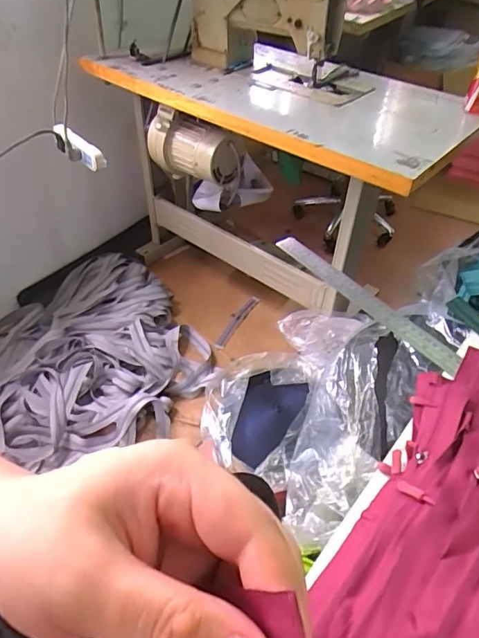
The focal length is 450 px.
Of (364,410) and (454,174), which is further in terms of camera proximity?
(454,174)

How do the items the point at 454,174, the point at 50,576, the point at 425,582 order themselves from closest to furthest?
the point at 50,576 < the point at 425,582 < the point at 454,174

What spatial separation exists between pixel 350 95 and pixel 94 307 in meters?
0.943

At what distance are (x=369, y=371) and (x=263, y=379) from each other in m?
0.360

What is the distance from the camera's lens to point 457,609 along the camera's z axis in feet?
0.925

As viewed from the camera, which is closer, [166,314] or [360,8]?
[166,314]

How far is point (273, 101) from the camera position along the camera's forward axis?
1.127 m

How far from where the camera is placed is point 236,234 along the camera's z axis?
137.3cm

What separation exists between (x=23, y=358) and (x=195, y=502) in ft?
4.008

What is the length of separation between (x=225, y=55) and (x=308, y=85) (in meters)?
0.234

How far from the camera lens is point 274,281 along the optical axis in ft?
4.399

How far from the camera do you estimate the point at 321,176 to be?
1.981 m

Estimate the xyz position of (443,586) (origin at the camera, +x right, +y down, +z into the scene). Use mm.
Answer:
(132, 173, 292)

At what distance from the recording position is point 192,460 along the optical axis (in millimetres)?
168

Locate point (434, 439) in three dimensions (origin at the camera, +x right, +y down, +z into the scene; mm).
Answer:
(170, 104, 388)

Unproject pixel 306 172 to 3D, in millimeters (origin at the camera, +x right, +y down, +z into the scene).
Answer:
(294, -649, 1949)

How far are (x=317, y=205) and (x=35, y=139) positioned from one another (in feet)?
3.637

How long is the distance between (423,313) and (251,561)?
2.749 feet

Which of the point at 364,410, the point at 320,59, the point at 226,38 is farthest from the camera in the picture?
the point at 226,38

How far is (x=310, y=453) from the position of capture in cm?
83.0

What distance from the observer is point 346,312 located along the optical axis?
1.272 metres

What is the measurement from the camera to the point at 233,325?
1434 mm

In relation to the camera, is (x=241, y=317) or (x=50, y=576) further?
(x=241, y=317)
